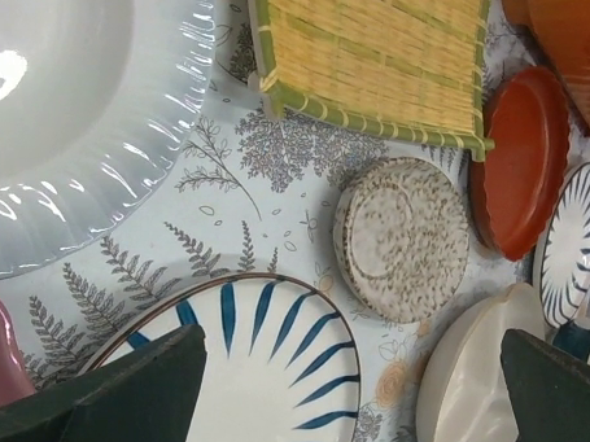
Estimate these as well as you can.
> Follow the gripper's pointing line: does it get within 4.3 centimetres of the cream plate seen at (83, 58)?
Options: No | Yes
No
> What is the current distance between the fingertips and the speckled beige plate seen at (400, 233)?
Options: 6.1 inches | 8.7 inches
8.7 inches
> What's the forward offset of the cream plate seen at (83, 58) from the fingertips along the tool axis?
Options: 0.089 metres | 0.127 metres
0.089 metres
